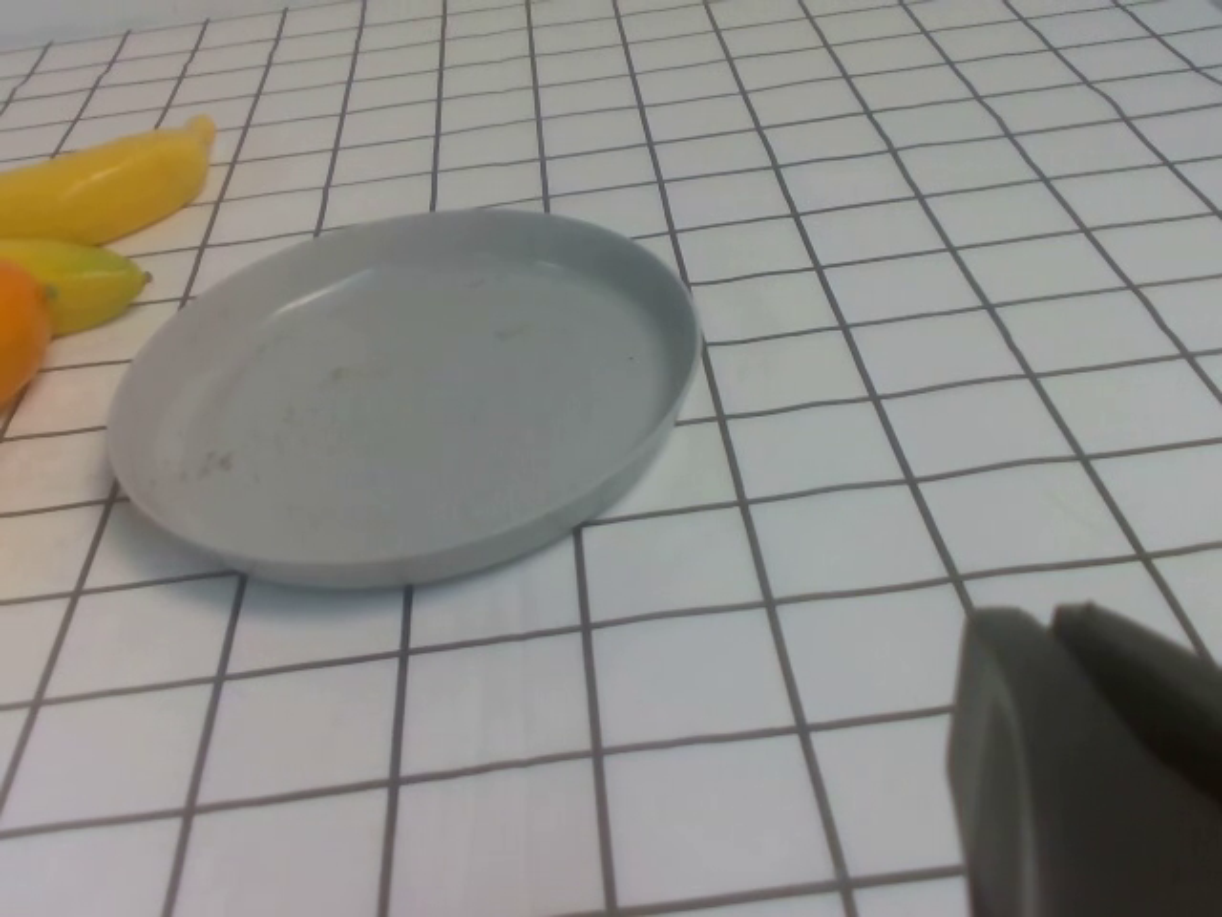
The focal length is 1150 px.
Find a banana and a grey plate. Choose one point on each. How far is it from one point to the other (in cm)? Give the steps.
Banana: at (104, 191), depth ≈ 48.2 cm
Grey plate: at (401, 402), depth ≈ 38.9 cm
Gap in the image plane ≈ 16.7 cm
Depth gap = 48.2 - 38.9 = 9.3 cm
Straight-line distance = √(gap in the image plane² + depth gap²) = √(16.7² + 9.3²) = 19.1 cm
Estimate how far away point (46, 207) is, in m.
0.472
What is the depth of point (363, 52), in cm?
64.8
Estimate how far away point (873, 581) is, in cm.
30.8
